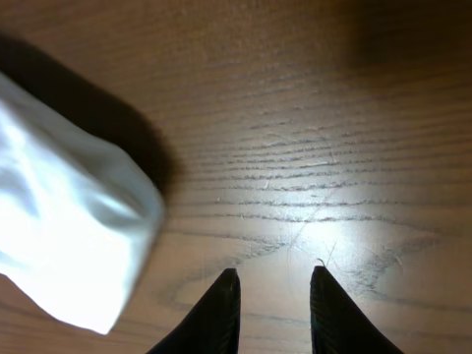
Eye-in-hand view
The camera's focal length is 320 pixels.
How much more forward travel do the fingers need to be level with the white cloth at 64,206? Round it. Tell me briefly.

The white cloth at 64,206: 7 cm.

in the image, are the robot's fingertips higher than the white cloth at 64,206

No.

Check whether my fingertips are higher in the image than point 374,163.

No.

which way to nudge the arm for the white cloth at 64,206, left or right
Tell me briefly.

Left!

